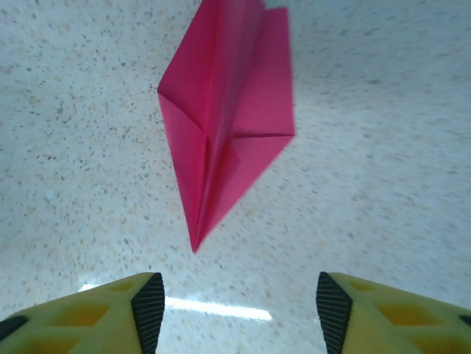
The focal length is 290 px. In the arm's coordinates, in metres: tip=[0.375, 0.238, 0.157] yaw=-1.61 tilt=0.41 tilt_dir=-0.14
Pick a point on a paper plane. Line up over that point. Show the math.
Paper plane: pixel (224, 140)
Where the gripper would land: (232, 212)
Offset right in the picture ~ -0.005 m
Offset up in the picture ~ 0.059 m
Picture right, in the arm's axes = (cos(yaw), sin(yaw)) = (cos(-1.61), sin(-1.61)) = (-0.039, -0.999)
Picture up, in the arm's axes = (-sin(yaw), cos(yaw)) = (0.999, -0.039)
Move = offset right * picture right + offset up * picture up = -0.005 * (-0.039, -0.999) + 0.059 * (0.999, -0.039) = (0.059, 0.003) m
Target = tip + move = (0.375, 0.238) + (0.059, 0.003) = (0.434, 0.241) m
Length of the move = sqrt(0.059**2 + 0.003**2) = 0.059 m
Lined up before the move (within 0.02 m)? 0.059 >= 0.02, so no
